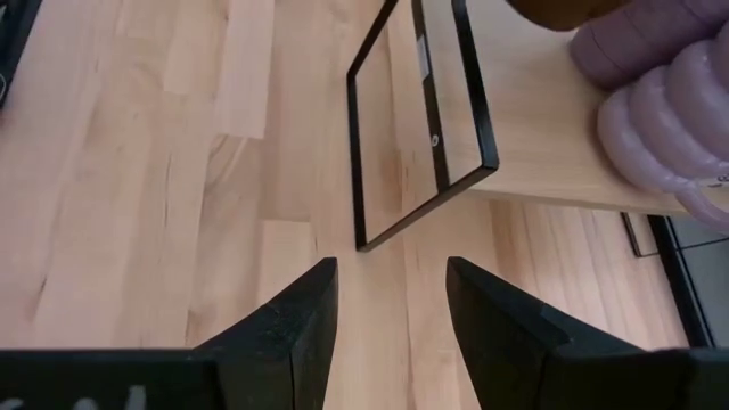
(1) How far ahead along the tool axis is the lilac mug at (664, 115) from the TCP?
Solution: About 0.146 m.
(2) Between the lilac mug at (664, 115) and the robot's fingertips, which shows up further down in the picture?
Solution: The robot's fingertips are further down in the picture.
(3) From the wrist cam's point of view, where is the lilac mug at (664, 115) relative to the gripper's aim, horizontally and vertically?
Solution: Jog 0.185 m right and 0.028 m up.
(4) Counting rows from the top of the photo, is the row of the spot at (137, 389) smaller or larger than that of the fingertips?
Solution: The row number is larger for the spot at (137, 389).
